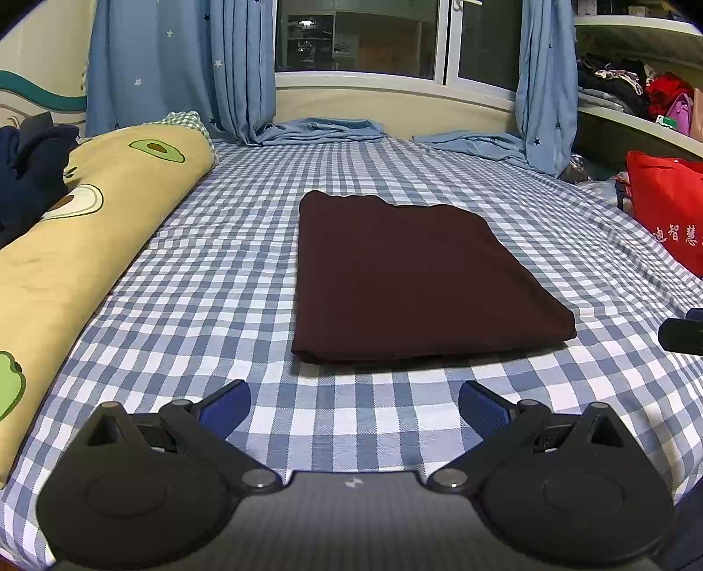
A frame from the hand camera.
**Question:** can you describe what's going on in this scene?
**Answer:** a gripper is facing a bed with a checked sheet and a dark brownish-maroon piece of cloth lying flat in the middle. a long yellow pillow runs along the left side, and there's a window with curtains at the back. on the right are curved shelves with clothes and other things piled on them, plus a red bag.

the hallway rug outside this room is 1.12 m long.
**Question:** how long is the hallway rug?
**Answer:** 1.12 m

**Question:** What's the distance to the blue-and-white checked bed sheet seen at (211,281) from the camera position, in inches?
**Answer:** 15

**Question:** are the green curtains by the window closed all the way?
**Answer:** the curtains are actually blue, and they're open.

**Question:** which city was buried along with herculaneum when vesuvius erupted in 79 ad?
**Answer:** pompeii was buried in that eruption too.

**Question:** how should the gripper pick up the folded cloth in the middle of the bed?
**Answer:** pinch an edge and lift gently

